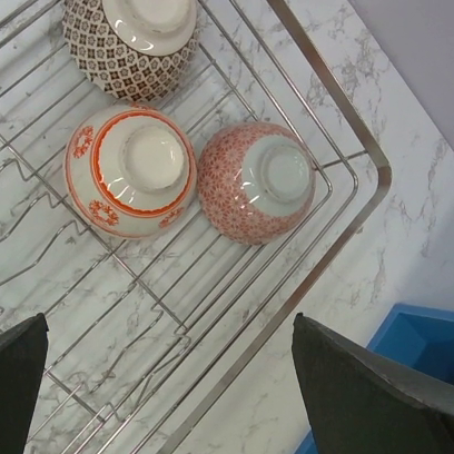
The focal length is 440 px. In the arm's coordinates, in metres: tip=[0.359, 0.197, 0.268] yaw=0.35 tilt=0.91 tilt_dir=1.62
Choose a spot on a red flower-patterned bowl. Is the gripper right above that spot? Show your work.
Red flower-patterned bowl: pixel (256, 171)
Spot straight below the gripper: (68, 290)
Error right in the image ≈ 0.141 m
Error up in the image ≈ 0.098 m
Image right, in the arm's axes = (cos(yaw), sin(yaw)) = (cos(0.35), sin(0.35)) = (0.939, 0.343)
Image up, in the arm's axes = (-sin(yaw), cos(yaw)) = (-0.343, 0.939)
Move = error right * image right + error up * image up = 0.141 * (0.939, 0.343) + 0.098 * (-0.343, 0.939) = (0.099, 0.140) m
Goal = tip + move = (0.359, 0.197) + (0.099, 0.140) = (0.458, 0.337) m
Length of the move = sqrt(0.099^2 + 0.140^2) = 0.171 m
Lined up (within 0.02 m)? 0.171 >= 0.02, so no
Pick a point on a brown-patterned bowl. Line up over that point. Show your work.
Brown-patterned bowl: pixel (132, 47)
Spot straight below the gripper: (68, 290)
Error right in the image ≈ 0.037 m
Error up in the image ≈ 0.184 m
Image right, in the arm's axes = (cos(yaw), sin(yaw)) = (cos(0.35), sin(0.35)) = (0.939, 0.343)
Image up, in the arm's axes = (-sin(yaw), cos(yaw)) = (-0.343, 0.939)
Move = error right * image right + error up * image up = 0.037 * (0.939, 0.343) + 0.184 * (-0.343, 0.939) = (-0.028, 0.185) m
Goal = tip + move = (0.359, 0.197) + (-0.028, 0.185) = (0.331, 0.382) m
Length of the move = sqrt((-0.028)^2 + 0.185^2) = 0.187 m
Lined up before the move (within 0.02 m)? 0.187 >= 0.02, so no
